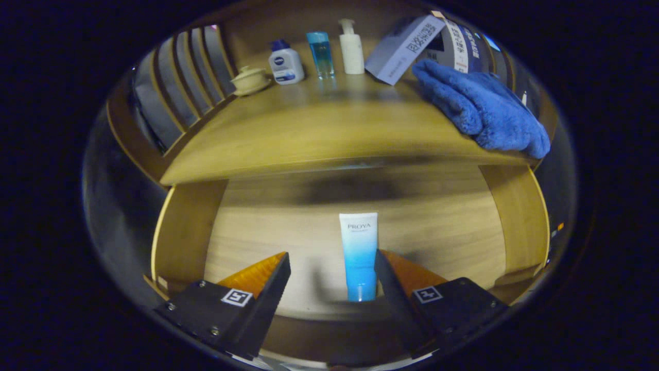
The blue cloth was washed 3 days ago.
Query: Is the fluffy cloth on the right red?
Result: No, it's blue.
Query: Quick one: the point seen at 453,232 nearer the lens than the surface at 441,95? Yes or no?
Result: no
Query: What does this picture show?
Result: A fisheye view from a gripper shows a blue and white tube in a light wooden compartment, with bottles, a box and a blue cloth on the wooden surface above.
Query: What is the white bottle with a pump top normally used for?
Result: Dispensing liquid, such as lotion or soap.
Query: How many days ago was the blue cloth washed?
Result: The blue cloth was washed 3 days ago.
